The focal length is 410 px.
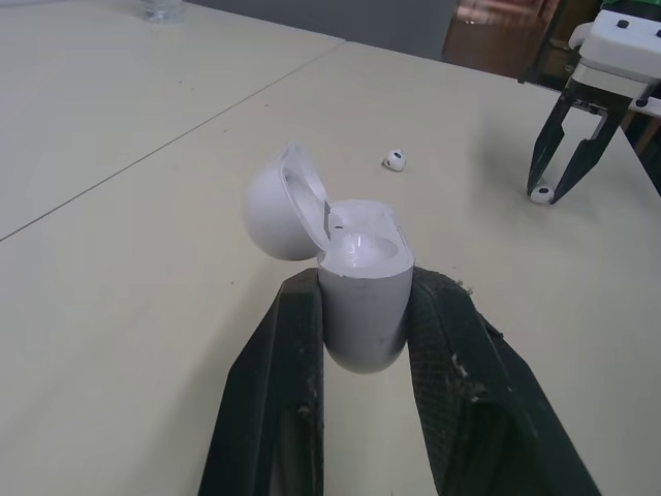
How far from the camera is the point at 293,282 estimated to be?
8.2 centimetres

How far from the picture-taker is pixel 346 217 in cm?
9.4

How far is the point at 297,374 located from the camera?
0.207 feet

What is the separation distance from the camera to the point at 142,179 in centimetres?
27.7

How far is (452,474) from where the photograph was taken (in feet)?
0.218

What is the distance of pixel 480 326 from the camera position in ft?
0.227

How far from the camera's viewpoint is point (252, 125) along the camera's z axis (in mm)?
367

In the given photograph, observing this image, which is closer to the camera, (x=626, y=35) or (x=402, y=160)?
(x=626, y=35)

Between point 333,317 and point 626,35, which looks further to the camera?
point 626,35

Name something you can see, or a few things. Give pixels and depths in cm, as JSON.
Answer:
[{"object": "white earbud case", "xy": [359, 310], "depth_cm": 8.0}]

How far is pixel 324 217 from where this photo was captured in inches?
3.62

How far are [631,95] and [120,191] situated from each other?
337 millimetres

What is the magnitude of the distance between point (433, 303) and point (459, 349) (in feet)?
0.040

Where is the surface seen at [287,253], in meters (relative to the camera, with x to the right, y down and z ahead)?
(-0.009, 0.001, 0.088)

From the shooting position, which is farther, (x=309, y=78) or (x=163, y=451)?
(x=309, y=78)

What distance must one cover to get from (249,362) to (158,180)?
0.248 m

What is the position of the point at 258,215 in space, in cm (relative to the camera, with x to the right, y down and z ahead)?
(-1.5, -0.7, 8.2)
